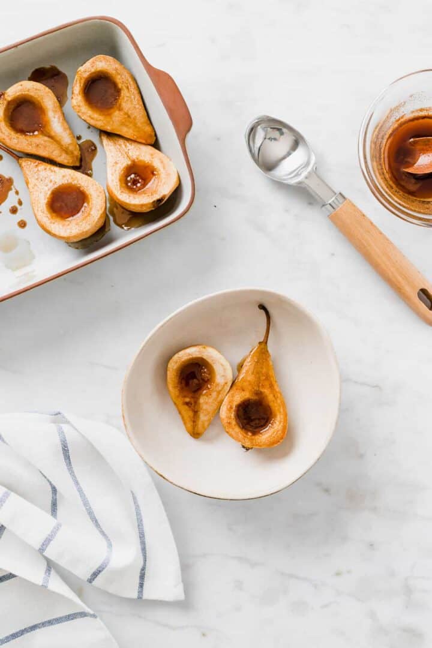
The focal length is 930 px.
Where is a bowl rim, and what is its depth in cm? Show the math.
Location: (210, 297)
Endpoints: (127, 434), (331, 340)
Size in the image = √((331 - 127)² + (434 - 340)²) = 225 px
Real size ≈ 17.1 cm
Distance = focal length × real size / size in the image = 930 × 17.1 / 225 = 70.7 cm
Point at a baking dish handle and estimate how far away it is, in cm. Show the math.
Location: (172, 101)
Endpoints: (152, 65), (187, 132)
Size in the image = √((187 - 152)² + (132 - 65)²) = 76 px
Real size ≈ 6.0 cm
Distance = focal length × real size / size in the image = 930 × 6.0 / 76 = 73.4 cm
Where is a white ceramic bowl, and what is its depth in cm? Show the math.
Location: (216, 446)
Endpoints: (147, 463), (323, 329)
Size in the image = √((323 - 147)² + (463 - 329)²) = 221 px
Real size ≈ 17.5 cm
Distance = focal length × real size / size in the image = 930 × 17.5 / 221 = 73.6 cm
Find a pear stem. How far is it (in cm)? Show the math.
Location: (268, 323)
Endpoints: (263, 304), (266, 343)
Size in the image = √((266 - 263)² + (343 - 304)²) = 39 px
Real size ≈ 3.2 cm
Distance = focal length × real size / size in the image = 930 × 3.2 / 39 = 76.3 cm
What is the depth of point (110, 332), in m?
0.776
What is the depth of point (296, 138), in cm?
76.2
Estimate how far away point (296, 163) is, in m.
0.762
